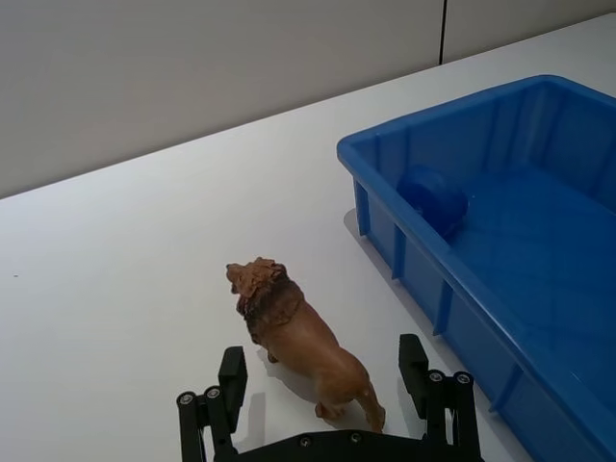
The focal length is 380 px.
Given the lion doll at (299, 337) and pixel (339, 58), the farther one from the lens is pixel (339, 58).
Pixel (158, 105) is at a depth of 39 cm.
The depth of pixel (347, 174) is 34 cm.
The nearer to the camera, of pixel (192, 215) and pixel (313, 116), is pixel (192, 215).
